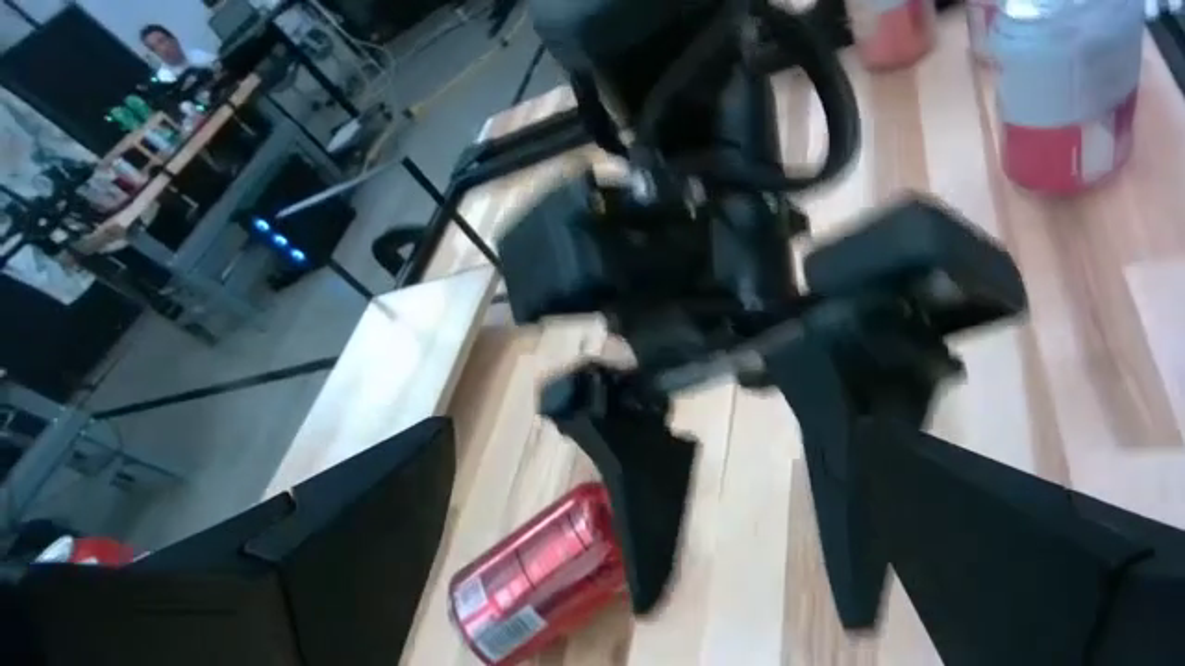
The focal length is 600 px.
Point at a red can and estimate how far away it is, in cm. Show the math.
Location: (545, 579)
Endpoints: (512, 534), (579, 625)
Apparent span = sqrt((579 - 512)**2 + (625 - 534)**2) = 113 px
Physical span ~ 6.2 cm
Depth = focal length * physical span / apparent span = 600 * 6.2 / 113 = 32.9 cm
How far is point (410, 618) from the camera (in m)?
0.09
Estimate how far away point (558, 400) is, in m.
0.25
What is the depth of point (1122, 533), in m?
0.06
